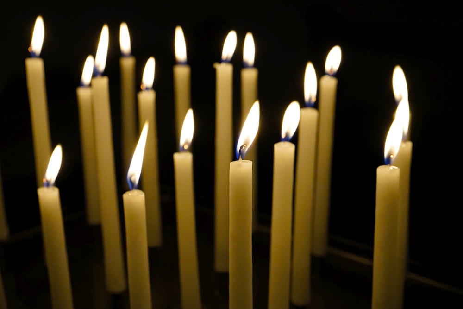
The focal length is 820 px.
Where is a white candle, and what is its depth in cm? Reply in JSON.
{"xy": [108, 173], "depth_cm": 53.6}
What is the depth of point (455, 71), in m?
0.520
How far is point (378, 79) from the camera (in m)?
0.556
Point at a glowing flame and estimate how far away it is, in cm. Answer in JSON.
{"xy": [137, 160], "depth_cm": 45.6}
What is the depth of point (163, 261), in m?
0.576
